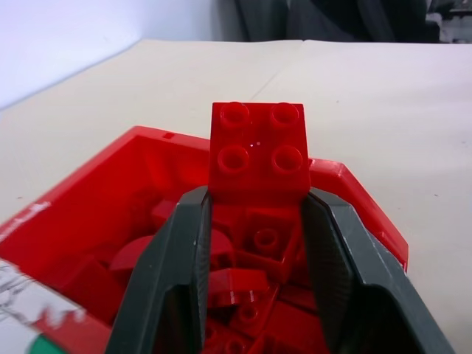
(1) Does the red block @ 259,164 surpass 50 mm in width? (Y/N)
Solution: N.
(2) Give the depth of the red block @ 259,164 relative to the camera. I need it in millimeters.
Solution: I'd say 96 mm.
